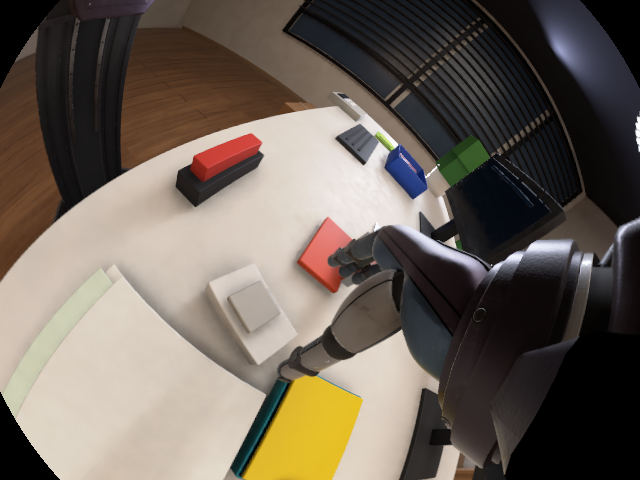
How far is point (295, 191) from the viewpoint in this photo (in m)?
0.416

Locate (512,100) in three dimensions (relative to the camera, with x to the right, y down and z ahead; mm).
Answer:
(2482, -1799, 1504)

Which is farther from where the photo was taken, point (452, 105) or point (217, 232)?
point (452, 105)

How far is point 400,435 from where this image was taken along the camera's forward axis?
26.0 cm

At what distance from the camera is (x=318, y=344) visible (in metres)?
0.093

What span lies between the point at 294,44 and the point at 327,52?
53.3cm

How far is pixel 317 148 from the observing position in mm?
571

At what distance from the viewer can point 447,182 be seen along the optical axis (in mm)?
1177

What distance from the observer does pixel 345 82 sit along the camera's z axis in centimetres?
230.5

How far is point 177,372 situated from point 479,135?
3.287 meters

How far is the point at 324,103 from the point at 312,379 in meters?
3.165

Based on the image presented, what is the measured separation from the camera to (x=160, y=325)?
0.506 ft

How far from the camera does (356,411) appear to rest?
0.703ft

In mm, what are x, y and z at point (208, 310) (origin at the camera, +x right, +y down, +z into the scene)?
(-130, 82, 216)

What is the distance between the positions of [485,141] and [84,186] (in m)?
3.591

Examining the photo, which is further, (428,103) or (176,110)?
(428,103)

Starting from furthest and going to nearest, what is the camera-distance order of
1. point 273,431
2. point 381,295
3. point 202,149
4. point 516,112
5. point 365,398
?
point 516,112, point 202,149, point 365,398, point 273,431, point 381,295

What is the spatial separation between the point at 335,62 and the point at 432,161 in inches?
74.33

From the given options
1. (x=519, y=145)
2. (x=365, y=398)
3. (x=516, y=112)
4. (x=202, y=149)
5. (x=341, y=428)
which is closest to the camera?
(x=341, y=428)

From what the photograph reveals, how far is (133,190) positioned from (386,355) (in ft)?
1.625

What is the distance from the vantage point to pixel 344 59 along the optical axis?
6.857 ft

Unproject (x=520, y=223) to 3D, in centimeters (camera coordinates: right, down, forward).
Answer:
(55.2, -4.5, 40.2)

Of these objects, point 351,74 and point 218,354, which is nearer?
point 218,354
